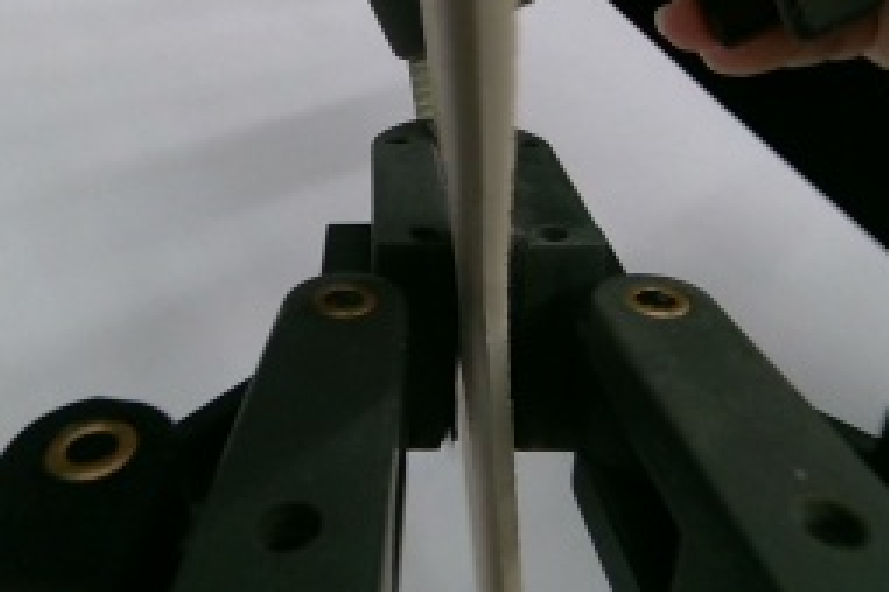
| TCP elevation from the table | 12.5 cm |
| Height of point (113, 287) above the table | 0.0 cm |
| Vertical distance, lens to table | 18.8 cm |
